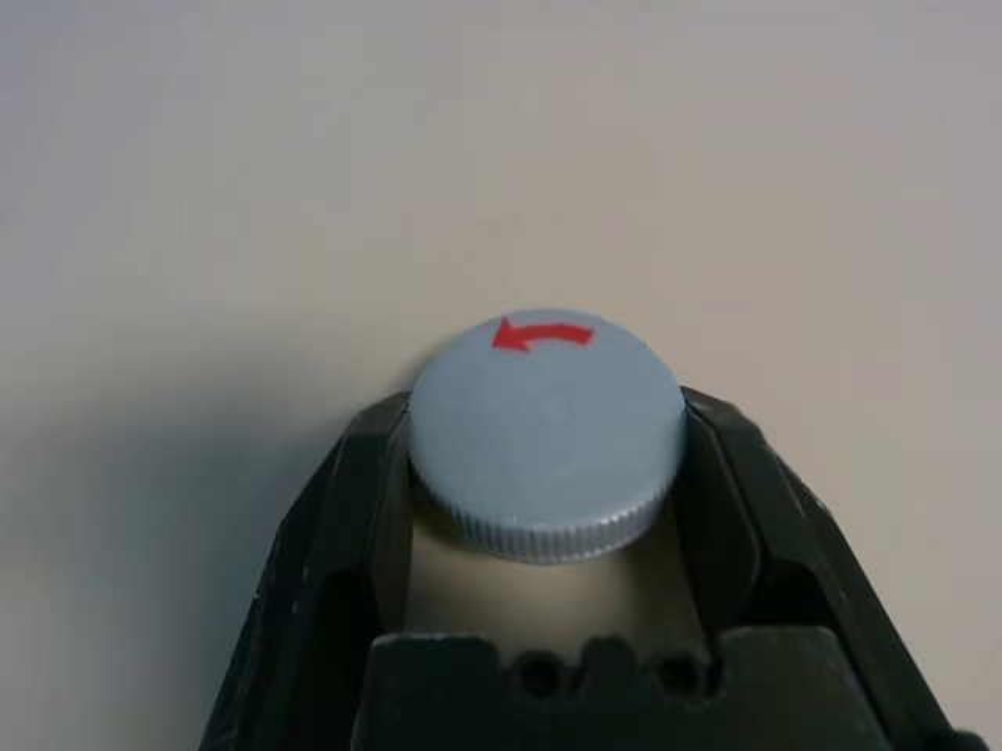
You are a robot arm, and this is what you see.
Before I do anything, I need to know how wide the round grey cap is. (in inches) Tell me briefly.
The real width of the round grey cap is roughly 1.9 inches.

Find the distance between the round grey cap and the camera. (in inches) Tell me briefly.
From where the picture was taken, the round grey cap is about 4.3 inches away.

